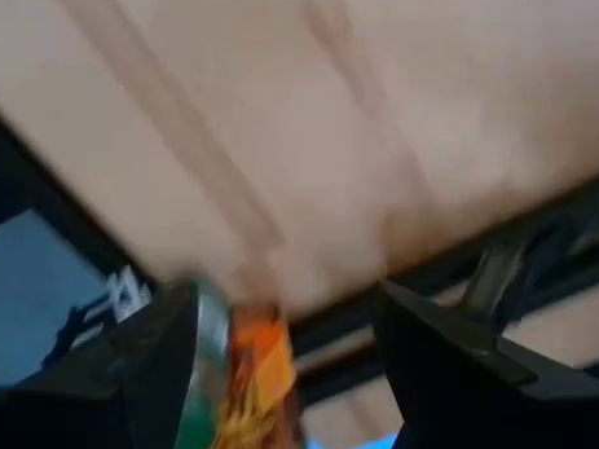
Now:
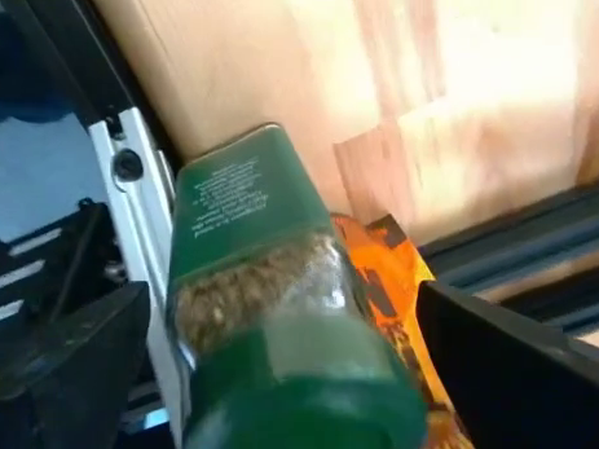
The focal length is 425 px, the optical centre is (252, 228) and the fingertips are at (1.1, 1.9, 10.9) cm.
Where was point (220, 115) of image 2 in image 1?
[166, 259]
